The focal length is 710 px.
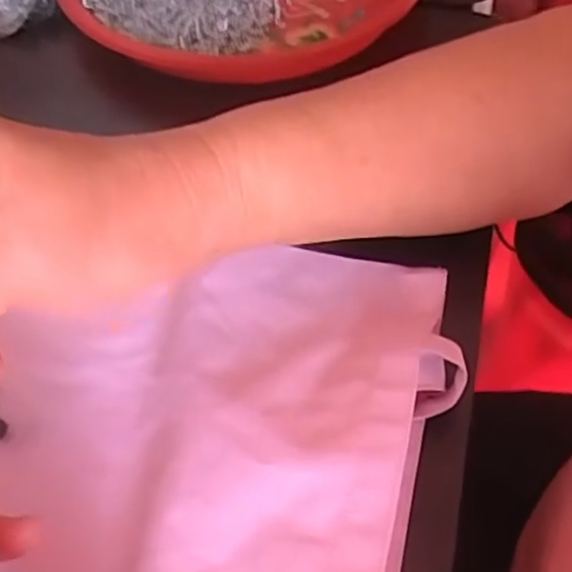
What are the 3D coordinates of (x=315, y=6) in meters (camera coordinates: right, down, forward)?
(0.021, -0.184, 0.477)

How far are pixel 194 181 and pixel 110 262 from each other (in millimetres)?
37

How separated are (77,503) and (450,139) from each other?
0.674 ft

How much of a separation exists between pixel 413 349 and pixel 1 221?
15.9 cm

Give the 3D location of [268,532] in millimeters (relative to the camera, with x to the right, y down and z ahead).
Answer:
(-6, 85, 242)

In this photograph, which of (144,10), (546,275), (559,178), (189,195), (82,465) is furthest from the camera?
(546,275)

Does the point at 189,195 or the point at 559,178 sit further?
the point at 559,178

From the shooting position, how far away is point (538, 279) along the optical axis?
25.86 inches

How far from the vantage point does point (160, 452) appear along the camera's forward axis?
0.27 m

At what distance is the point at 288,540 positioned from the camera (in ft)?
0.78

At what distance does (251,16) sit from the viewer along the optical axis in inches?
18.35

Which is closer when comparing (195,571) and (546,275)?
(195,571)

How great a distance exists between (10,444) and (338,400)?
134mm

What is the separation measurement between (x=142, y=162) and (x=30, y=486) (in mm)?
144

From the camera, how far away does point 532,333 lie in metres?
0.66

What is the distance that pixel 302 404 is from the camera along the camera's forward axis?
275 mm

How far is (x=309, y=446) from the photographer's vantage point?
25.9 cm

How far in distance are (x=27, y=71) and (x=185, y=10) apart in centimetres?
11.9

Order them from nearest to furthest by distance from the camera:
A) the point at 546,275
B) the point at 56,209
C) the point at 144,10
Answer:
the point at 56,209, the point at 144,10, the point at 546,275

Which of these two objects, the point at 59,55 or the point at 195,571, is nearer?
the point at 195,571

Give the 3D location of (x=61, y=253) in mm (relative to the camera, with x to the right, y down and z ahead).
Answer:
(-62, -9, 205)

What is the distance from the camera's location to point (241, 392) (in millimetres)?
281

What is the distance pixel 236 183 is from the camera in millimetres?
242
